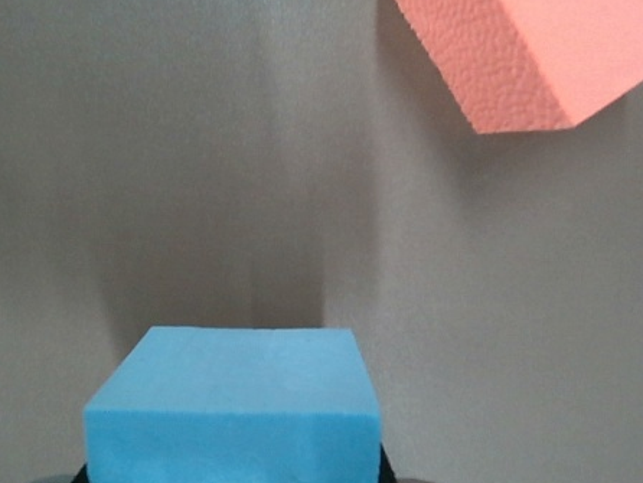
distance from camera to point 136,165:
18.0 centimetres
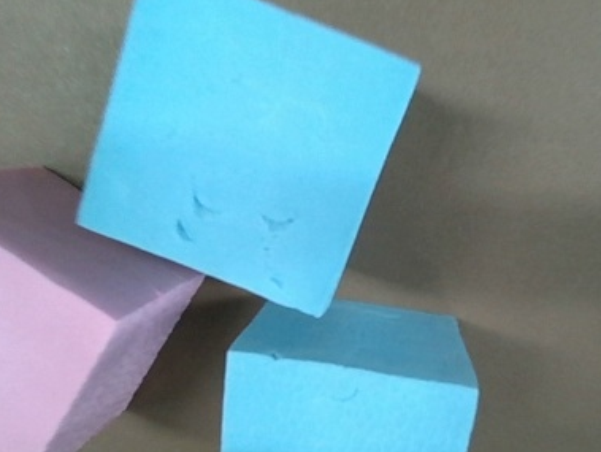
distance from camera to point 363,46:
13.1 centimetres
